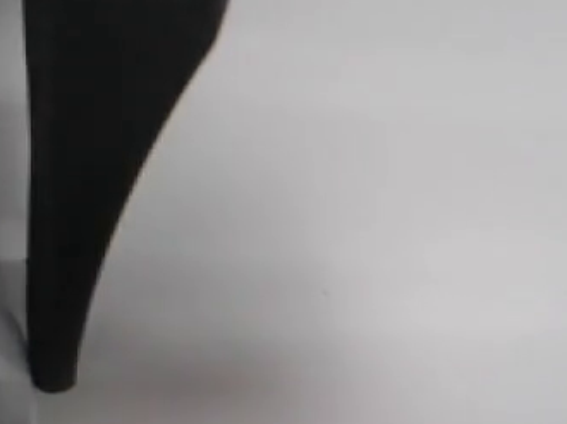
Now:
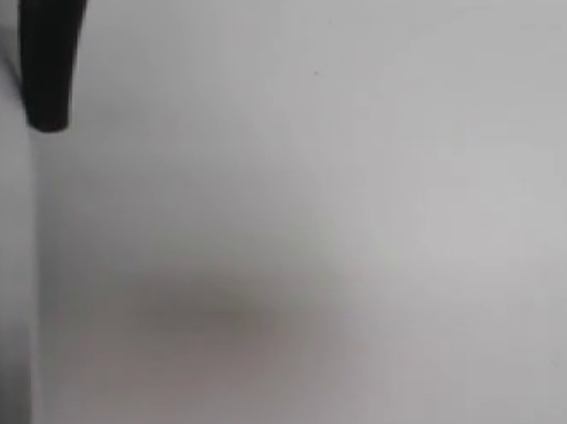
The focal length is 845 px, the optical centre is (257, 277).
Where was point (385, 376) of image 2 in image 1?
out of view
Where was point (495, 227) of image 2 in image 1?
out of view
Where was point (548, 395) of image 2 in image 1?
out of view
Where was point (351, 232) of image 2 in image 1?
out of view
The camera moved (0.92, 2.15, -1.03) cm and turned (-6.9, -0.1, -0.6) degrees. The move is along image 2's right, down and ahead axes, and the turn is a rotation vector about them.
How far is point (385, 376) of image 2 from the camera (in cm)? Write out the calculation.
Match in image 1: out of view, so can't triangulate
Estimated depth: about 17.4 cm
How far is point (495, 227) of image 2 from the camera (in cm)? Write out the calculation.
Match in image 1: out of view, so can't triangulate
Estimated depth: about 18.5 cm
